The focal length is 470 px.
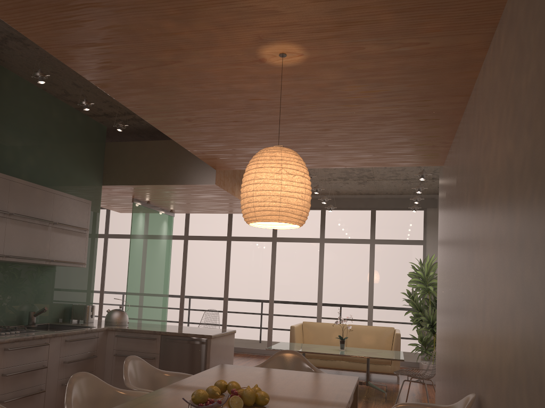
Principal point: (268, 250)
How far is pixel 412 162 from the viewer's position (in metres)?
4.93

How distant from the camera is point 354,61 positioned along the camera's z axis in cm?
284

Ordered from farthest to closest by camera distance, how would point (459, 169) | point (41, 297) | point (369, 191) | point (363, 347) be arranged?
point (369, 191) > point (363, 347) > point (41, 297) > point (459, 169)

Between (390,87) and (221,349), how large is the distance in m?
3.15

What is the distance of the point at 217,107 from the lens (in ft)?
12.1

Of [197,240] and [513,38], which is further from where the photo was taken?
[197,240]

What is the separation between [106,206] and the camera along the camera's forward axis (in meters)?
7.74

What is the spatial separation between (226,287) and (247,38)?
7.82m

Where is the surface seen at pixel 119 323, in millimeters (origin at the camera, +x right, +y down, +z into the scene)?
(-1679, 829, 5271)

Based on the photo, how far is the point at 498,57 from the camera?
236 centimetres

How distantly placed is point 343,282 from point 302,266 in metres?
0.90

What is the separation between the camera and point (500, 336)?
7.11 ft

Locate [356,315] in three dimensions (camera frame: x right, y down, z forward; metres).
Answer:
(1.75, 1.33, 9.41)

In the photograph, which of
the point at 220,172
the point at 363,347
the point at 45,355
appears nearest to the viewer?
the point at 45,355

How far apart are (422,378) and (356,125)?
3.18 metres

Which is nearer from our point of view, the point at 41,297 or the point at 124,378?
the point at 124,378

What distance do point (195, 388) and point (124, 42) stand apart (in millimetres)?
2050

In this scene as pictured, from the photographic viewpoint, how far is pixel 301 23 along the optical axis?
8.07ft

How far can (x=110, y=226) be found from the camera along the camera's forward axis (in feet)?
36.2

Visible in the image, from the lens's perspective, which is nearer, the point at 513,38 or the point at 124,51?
the point at 513,38

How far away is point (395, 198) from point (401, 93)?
20.9 feet

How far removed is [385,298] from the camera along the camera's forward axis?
929cm

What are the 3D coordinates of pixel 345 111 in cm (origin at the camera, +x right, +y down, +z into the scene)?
(59, -107, 364)
